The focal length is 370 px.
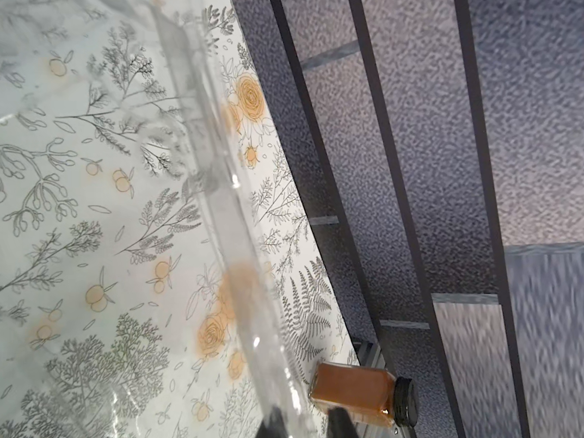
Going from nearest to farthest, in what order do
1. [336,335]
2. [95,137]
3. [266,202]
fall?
[95,137] → [266,202] → [336,335]

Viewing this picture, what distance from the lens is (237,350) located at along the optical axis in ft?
1.029

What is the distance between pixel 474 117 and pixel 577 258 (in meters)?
0.177

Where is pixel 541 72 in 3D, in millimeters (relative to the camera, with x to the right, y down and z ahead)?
(217, -120, 313)

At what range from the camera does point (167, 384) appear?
0.255 m

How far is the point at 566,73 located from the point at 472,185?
4.81 inches

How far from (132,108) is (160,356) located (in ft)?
0.519

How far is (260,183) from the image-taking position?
0.360m

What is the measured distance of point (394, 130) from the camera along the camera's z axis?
0.396m

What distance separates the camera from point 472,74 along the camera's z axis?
339 mm

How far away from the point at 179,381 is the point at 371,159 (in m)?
0.293

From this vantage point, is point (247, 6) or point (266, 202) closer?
point (266, 202)

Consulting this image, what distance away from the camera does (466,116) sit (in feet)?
1.175

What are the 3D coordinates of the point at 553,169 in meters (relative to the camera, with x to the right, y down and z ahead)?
(0.251, -0.044, 0.344)

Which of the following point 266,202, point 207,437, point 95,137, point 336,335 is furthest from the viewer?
point 336,335

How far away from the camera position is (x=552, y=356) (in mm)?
444

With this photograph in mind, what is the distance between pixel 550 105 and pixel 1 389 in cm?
43.1

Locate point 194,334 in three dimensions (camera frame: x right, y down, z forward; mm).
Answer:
(-73, 81, 277)

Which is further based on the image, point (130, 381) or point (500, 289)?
point (500, 289)

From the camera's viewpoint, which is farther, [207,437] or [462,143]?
[462,143]

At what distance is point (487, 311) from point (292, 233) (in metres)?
0.268

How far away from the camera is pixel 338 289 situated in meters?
0.553

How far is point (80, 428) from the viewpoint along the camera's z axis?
0.207m
